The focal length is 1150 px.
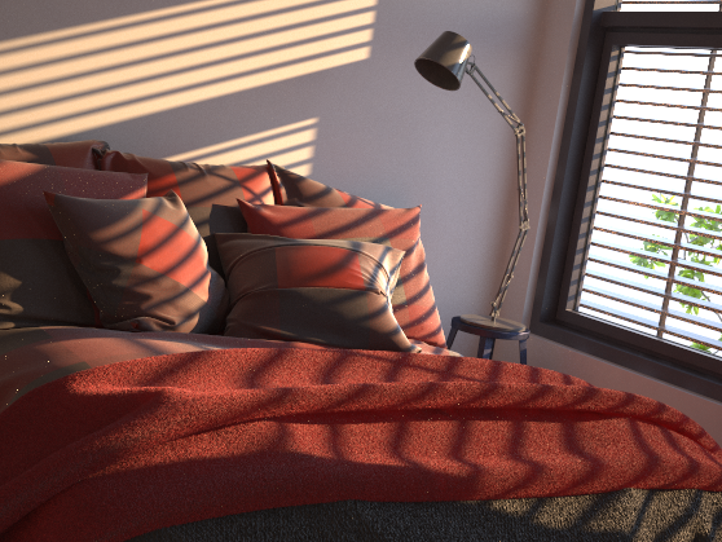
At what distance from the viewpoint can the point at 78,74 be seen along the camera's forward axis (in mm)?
4149

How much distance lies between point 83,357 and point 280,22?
196 cm

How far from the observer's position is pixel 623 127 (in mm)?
4932

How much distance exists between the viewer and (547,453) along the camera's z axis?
2782mm

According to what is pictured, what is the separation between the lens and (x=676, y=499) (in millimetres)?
2846

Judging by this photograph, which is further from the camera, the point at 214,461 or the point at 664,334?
the point at 664,334

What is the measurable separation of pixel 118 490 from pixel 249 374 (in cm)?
62

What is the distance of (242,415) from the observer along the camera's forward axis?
7.93 ft

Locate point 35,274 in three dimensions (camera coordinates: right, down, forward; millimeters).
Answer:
(-957, 13, 3426)

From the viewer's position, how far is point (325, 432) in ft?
8.35

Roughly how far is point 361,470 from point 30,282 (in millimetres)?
1455

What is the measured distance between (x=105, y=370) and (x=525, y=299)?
2.80m

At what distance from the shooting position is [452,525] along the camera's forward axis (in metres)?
2.45

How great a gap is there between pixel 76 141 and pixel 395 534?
2237 millimetres

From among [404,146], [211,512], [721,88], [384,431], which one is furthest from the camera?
[404,146]

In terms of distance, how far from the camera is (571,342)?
16.2ft

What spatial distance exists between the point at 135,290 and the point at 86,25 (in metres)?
1.19

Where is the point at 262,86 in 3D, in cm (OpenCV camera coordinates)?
(-38, -72, 451)

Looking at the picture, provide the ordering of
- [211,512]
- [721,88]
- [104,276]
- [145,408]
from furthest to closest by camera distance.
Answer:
[721,88] → [104,276] → [145,408] → [211,512]

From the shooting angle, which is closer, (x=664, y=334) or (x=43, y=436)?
(x=43, y=436)

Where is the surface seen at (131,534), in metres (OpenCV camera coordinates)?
(-0.43, 0.49, 2.13)

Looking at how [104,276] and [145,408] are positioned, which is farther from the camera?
[104,276]

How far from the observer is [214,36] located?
438 centimetres
